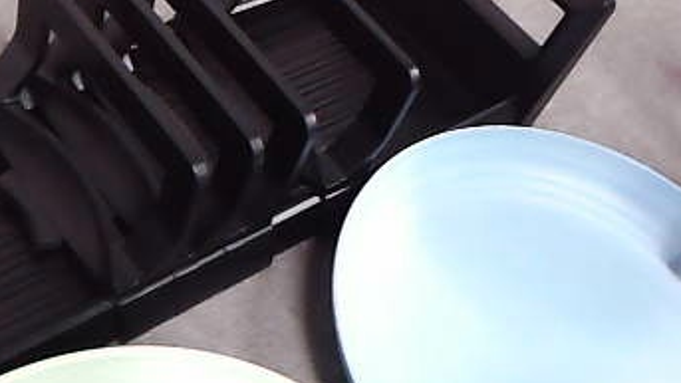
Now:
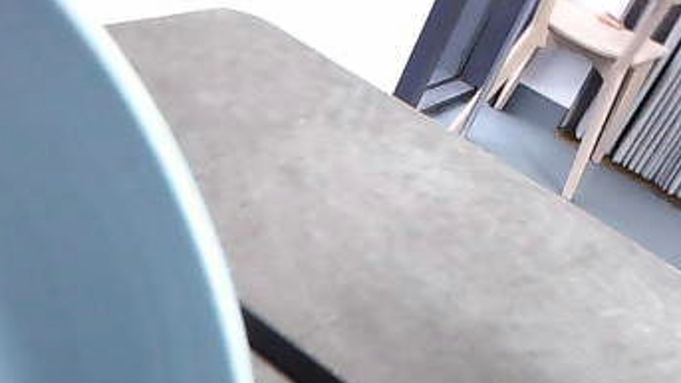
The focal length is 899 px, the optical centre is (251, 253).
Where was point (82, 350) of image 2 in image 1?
out of view
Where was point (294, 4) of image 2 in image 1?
out of view
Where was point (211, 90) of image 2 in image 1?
out of view
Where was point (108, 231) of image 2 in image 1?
out of view
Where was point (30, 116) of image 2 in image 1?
out of view
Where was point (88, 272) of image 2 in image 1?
out of view
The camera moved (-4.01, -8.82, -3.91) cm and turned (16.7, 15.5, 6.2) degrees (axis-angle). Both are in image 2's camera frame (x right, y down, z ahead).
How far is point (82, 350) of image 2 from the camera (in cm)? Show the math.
In image 1: out of view, so can't triangulate
Depth by eye ≈ 15.7 cm
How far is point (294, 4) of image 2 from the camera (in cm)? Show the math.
In image 1: out of view, so can't triangulate
Depth by eye ≈ 127.7 cm
